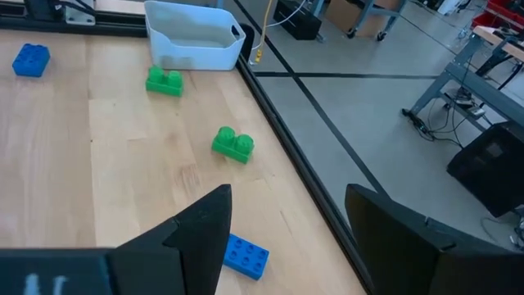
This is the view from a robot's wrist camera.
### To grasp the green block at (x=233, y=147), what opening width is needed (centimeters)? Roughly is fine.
Approximately 3 centimeters.

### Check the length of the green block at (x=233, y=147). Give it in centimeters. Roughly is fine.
Approximately 6 centimeters.

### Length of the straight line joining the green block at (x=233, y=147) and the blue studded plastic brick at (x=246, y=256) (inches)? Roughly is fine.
Approximately 7 inches.

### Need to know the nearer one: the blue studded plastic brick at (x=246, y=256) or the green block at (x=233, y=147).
The blue studded plastic brick.

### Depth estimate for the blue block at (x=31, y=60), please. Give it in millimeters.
Approximately 427 millimeters.

